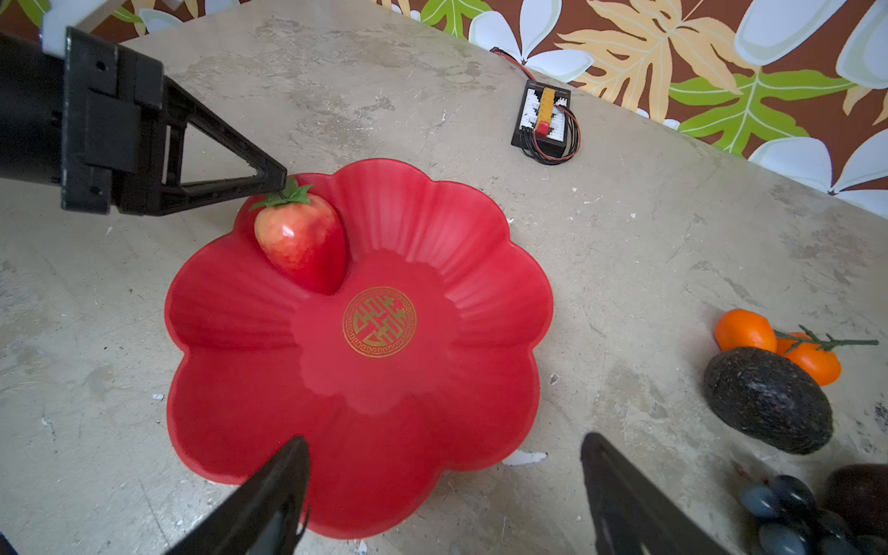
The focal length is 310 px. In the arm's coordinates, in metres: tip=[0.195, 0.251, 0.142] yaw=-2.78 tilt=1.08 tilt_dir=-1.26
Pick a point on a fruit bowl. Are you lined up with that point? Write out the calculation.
Fruit bowl: pixel (433, 408)
Where the gripper would land, going straight down: (425, 479)
Gap right in the picture: about 0.007 m
Gap up in the picture: about 0.042 m
Picture right, in the arm's axes = (cos(yaw), sin(yaw)) = (cos(-2.78), sin(-2.78)) = (-0.935, -0.354)
Picture up, in the arm's axes = (-sin(yaw), cos(yaw)) = (0.354, -0.935)
Move = gap right * picture right + gap up * picture up = 0.007 * (-0.935, -0.354) + 0.042 * (0.354, -0.935) = (0.008, -0.042) m
Target = tip + move = (0.195, 0.251) + (0.008, -0.042) = (0.203, 0.209) m
Length of the move = sqrt(0.008^2 + (-0.042)^2) = 0.043 m
Lined up (within 0.02 m)? 0.043 >= 0.02, so no
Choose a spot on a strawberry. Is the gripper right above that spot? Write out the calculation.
Strawberry: pixel (303, 241)
Where the gripper would land, going straight down: (425, 479)
Gap right in the picture: about -0.089 m
Gap up in the picture: about 0.134 m
Picture right, in the arm's axes = (cos(yaw), sin(yaw)) = (cos(-2.78), sin(-2.78)) = (-0.935, -0.354)
Picture up, in the arm's axes = (-sin(yaw), cos(yaw)) = (0.354, -0.935)
Move = gap right * picture right + gap up * picture up = -0.089 * (-0.935, -0.354) + 0.134 * (0.354, -0.935) = (0.131, -0.094) m
Target = tip + move = (0.195, 0.251) + (0.131, -0.094) = (0.326, 0.157) m
Length of the move = sqrt(0.131^2 + (-0.094)^2) = 0.161 m
Lined up (within 0.02 m)? 0.161 >= 0.02, so no
